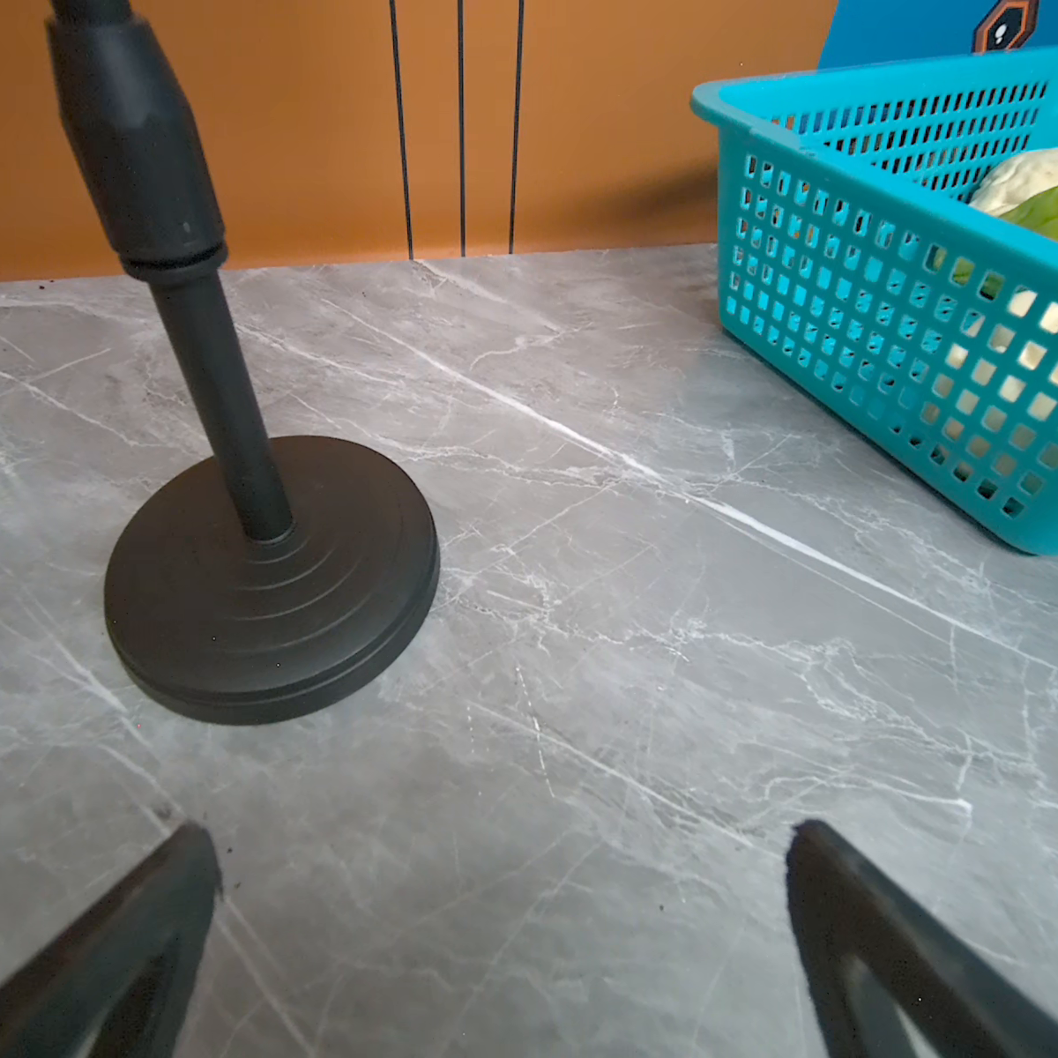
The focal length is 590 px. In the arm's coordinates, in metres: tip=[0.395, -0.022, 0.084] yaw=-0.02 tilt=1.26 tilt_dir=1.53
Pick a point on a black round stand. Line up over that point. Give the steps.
Black round stand: at (250, 629)
Going straight down, the gripper lands at: (496, 960)
Gap right in the image ≈ -0.078 m
Gap up in the image ≈ 0.078 m
Image right, in the arm's axes = (cos(yaw), sin(yaw)) = (cos(-0.02), sin(-0.02)) = (1.000, -0.020)
Image up, in the arm's axes = (-sin(yaw), cos(yaw)) = (0.020, 1.000)
Move = gap right × image right + gap up × image up = -0.078 × (1.000, -0.020) + 0.078 × (0.020, 1.000) = (-0.076, 0.080) m
New position = tip + move = (0.395, -0.022) + (-0.076, 0.080) = (0.319, 0.058) m
Distance to move = √((-0.076)² + 0.080²) = 0.110 m
Lined up before moving (within 0.02 m)? 0.110 ≥ 0.02, so no
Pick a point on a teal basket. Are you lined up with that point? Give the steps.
Teal basket: at (1055, 387)
Going straight down, the gripper lands at: (496, 960)
Gap right in the image ≈ 0.182 m
Gap up in the image ≈ 0.135 m
Image right, in the arm's axes = (cos(yaw), sin(yaw)) = (cos(-0.02), sin(-0.02)) = (1.000, -0.020)
Image up, in the arm's axes = (-sin(yaw), cos(yaw)) = (0.020, 1.000)
Move = gap right × image right + gap up × image up = 0.182 × (1.000, -0.020) + 0.135 × (0.020, 1.000) = (0.185, 0.131) m
New position = tip + move = (0.395, -0.022) + (0.185, 0.131) = (0.580, 0.109) m
Distance to move = √(0.185² + 0.131²) = 0.227 m
Lined up (within 0.02 m)? 0.227 ≥ 0.02, so no
